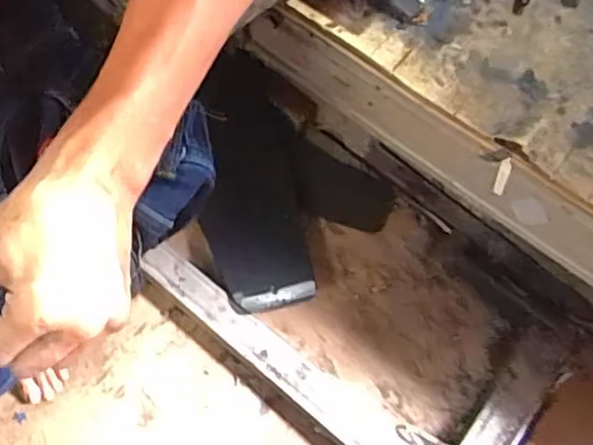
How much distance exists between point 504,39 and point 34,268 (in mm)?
430

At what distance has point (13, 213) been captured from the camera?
319mm

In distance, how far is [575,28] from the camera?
1.913 ft

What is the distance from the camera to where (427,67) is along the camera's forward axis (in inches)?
21.10

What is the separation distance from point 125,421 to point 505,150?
0.895m

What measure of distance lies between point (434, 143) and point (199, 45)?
0.272 metres

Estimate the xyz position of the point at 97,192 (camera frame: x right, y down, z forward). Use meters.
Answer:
(-0.107, -0.016, 0.339)

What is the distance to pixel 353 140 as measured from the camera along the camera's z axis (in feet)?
4.630

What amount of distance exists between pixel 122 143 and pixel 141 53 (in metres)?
0.051

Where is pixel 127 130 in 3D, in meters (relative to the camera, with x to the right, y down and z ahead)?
(-0.094, -0.051, 0.352)

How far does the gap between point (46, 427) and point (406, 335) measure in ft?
2.214

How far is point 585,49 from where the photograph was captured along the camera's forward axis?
0.573 m

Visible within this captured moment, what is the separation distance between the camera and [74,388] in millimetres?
1162

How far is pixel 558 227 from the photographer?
1.927ft

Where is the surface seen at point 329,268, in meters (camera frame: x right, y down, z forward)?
(0.051, 0.087, 1.356)

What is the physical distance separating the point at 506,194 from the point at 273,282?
0.729m

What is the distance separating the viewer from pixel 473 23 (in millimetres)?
568

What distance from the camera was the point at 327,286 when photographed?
134.3 centimetres
